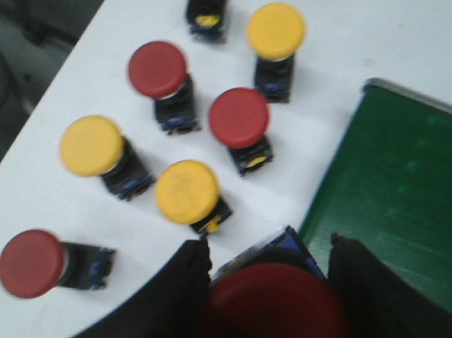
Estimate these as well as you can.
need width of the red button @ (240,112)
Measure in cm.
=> About 3.7 cm.
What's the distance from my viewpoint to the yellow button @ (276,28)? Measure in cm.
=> It's roughly 26.2 cm from the lens.
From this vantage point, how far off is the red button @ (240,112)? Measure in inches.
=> Maybe 9.9 in.
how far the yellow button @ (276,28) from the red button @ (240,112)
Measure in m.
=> Around 0.061 m, point to point.
